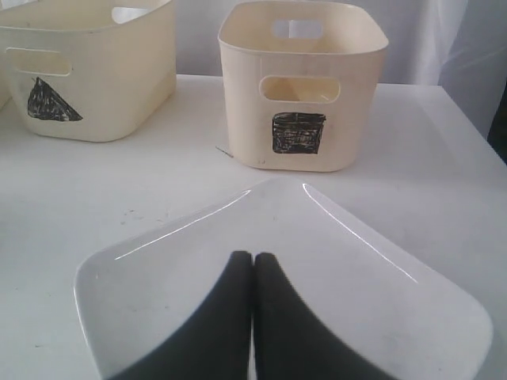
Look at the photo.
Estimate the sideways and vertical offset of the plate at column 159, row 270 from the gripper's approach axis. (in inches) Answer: To line the gripper up with the plate at column 159, row 270 in its own frame, it should move 3 inches to the left and 5 inches down.
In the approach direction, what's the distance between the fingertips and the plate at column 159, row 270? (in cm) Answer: Looks like 19 centimetres.
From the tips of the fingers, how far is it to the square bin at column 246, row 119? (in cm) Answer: Close to 31 centimetres.
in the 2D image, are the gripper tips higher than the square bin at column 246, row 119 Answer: No.
